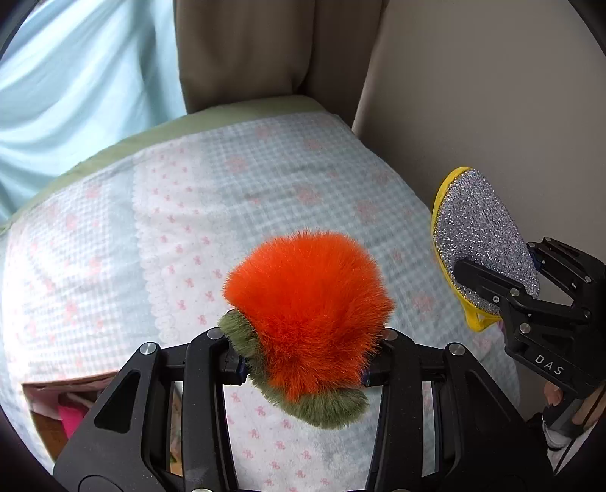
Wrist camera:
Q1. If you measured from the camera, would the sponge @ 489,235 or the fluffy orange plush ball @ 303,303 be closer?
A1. the fluffy orange plush ball

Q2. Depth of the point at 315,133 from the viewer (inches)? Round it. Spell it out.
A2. twenty inches

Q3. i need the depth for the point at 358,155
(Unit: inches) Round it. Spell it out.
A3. nineteen inches

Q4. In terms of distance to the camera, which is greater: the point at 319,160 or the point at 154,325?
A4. the point at 319,160

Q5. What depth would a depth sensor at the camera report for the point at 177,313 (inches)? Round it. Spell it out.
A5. twelve inches

